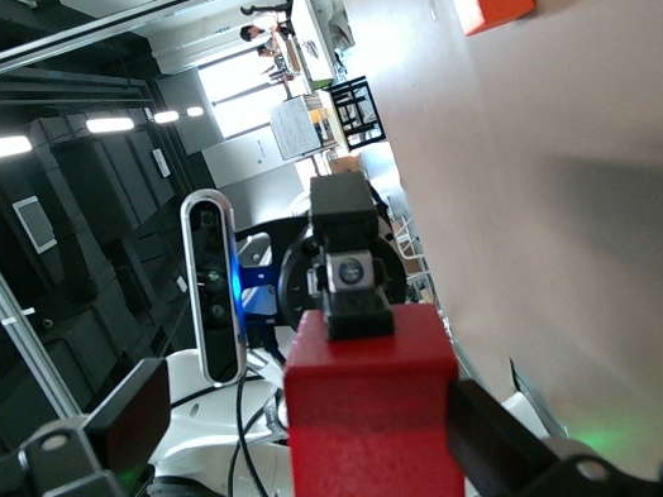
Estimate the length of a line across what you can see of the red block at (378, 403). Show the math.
Physical size ≈ 5.0 cm
Endpoints: (288, 407), (446, 400)
Size in the image = sqrt((446 - 288)^2 + (407 - 400)^2) = 158 px
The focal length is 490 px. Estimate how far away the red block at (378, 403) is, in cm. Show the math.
Depth = focal length * physical size / size in the image = 490 * 5.0 / 158 = 15.5 cm
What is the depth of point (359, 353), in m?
0.160
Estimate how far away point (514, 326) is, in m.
0.777
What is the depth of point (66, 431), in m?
0.108
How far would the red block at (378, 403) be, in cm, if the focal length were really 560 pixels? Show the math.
Depth = focal length * physical size / size in the image = 560 * 5.0 / 158 = 17.7 cm
